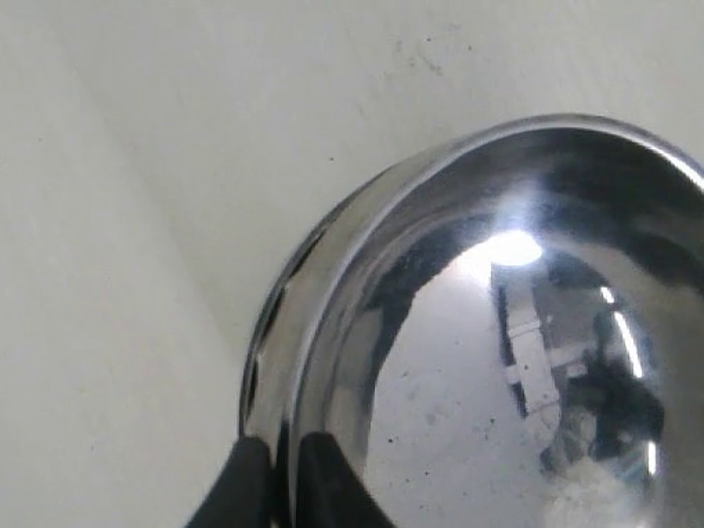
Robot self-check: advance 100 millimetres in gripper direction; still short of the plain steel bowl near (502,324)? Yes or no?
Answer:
no
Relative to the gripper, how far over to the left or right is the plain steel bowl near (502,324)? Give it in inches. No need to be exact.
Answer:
right: 2 inches
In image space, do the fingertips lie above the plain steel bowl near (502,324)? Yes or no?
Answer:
no
